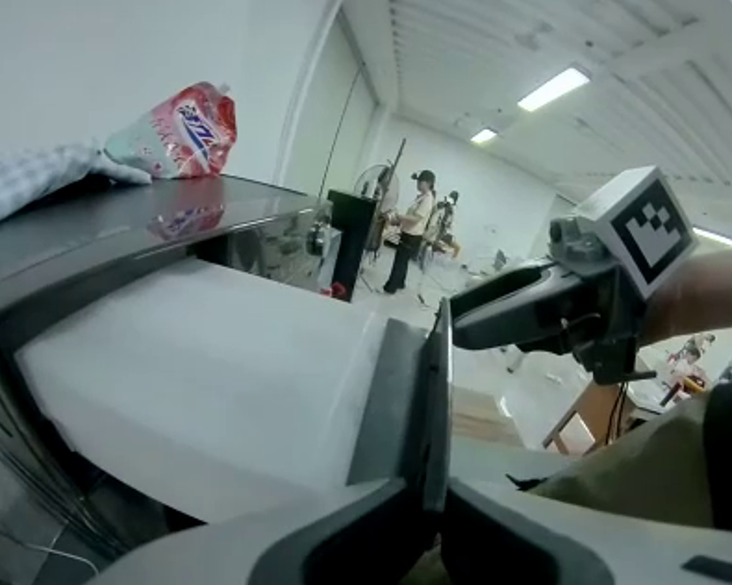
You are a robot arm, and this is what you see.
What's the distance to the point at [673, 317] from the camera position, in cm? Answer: 13.1
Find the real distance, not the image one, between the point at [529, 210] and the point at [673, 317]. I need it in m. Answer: 5.349
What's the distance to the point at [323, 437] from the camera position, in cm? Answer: 12.2
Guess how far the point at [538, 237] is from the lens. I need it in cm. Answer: 447.0
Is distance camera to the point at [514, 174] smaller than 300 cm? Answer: No
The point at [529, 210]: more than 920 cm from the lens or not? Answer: No
